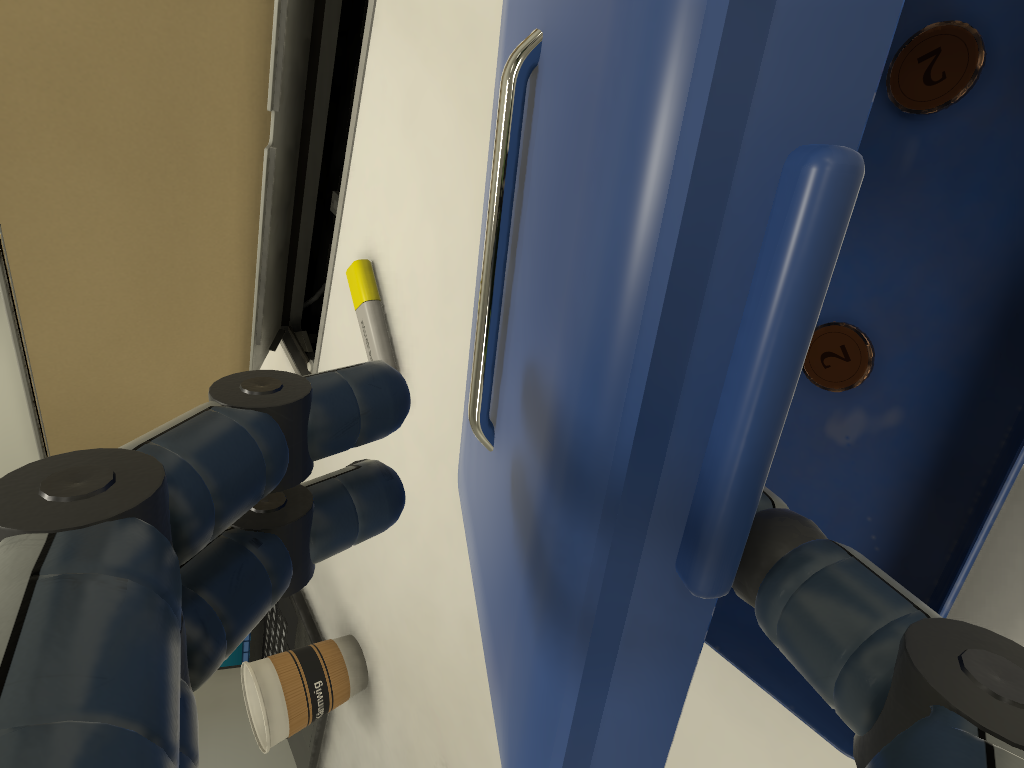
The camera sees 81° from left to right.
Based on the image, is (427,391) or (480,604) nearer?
(480,604)

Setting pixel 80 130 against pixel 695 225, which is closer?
pixel 695 225

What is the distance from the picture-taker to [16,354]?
0.674 m

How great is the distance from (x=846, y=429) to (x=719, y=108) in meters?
0.171

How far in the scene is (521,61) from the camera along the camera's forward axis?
138 mm

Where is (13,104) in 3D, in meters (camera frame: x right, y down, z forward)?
(-0.445, -0.249, 0.531)

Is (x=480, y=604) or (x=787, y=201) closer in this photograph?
(x=787, y=201)

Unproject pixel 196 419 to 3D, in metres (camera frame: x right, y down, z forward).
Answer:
(-0.045, 0.005, 0.086)

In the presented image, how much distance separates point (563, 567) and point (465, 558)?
13.89 inches

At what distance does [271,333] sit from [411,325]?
29.7 centimetres

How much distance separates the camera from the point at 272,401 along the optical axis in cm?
9.5

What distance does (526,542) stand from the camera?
131mm

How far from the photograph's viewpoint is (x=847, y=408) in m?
0.208

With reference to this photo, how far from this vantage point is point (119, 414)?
799 mm

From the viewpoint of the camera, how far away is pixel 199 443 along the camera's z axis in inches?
3.21

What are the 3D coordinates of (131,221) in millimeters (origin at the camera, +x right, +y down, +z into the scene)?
(-414, -177, 648)

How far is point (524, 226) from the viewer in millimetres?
148

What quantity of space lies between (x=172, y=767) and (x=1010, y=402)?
0.213 metres

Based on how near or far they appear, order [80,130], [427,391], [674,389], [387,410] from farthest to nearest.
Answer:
[80,130] > [427,391] > [387,410] > [674,389]

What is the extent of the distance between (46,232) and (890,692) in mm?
775

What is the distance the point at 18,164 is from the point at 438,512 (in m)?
0.519

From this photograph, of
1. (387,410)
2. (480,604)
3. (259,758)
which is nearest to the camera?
(387,410)

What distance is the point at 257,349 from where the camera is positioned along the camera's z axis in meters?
0.631
